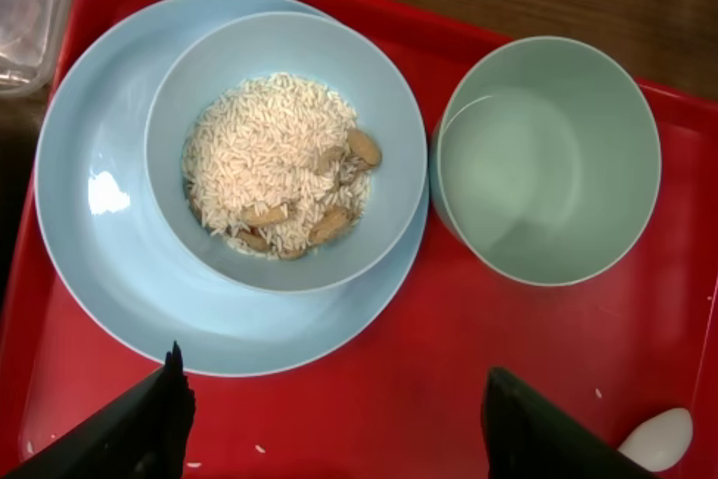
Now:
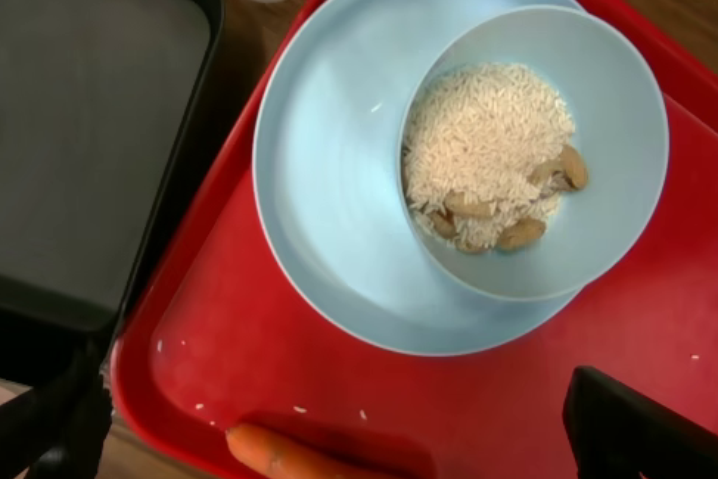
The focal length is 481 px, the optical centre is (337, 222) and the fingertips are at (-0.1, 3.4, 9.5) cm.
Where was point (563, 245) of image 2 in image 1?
[375, 220]
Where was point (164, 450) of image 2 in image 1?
out of view
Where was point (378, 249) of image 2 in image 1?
[209, 285]
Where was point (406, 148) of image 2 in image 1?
[189, 182]
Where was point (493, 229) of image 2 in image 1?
[304, 229]
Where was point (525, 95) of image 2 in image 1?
[294, 97]
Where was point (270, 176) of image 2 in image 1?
[77, 253]
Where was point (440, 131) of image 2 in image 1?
[218, 157]
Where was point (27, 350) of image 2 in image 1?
out of view
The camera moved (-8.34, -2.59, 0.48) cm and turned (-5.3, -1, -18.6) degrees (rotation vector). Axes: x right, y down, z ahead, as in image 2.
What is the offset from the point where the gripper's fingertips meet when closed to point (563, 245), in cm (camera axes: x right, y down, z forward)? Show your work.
Same point in image 1: (375, 220)
Lens distortion: small
With the camera's turn undone = (375, 220) rotated by (5.3, 1, 18.6) degrees = (389, 190)
Disparity in x = 389 - 563 = -174 px
Pixels from centre = 389 - 337 = 52 px
Depth = (focal length * move right - pixels from centre * move ahead) / disparity = (481 * (-8.34) - 52 * 0.48) / (-174) = (-4011.54 - 24.96) / (-174) = -4036.5 / (-174) = 23.2 cm
Right of the camera = (x - centre x) * depth / focal length = (563 - 337) * 23.2 / 481 = 10.9 cm
Down from the camera = (y - centre y) * depth / focal length = (245 - 222) * 23.2 / 481 = 1.1 cm
Offset = (right, down, depth) - fingertips = (10.9, 1.1, 23.2) - (-0.1, 3.4, 9.5) = (11.0, -2.3, 13.7) cm
If I closed now, would that point be between the fingertips? no
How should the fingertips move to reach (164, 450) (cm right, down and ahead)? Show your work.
Same point in image 1: out of view, so can't triangulate
Depth by eye ≈ 23.3 cm
Right of the camera ≈ -8.5 cm
Down from the camera ≈ 11.2 cm
Offset = (right, down, depth) - fingertips = (-8.5, 11.2, 23.3) - (-0.1, 3.4, 9.5) = (-8.4, 7.8, 13.8) cm
If I closed now, would that point be between the fingertips? no
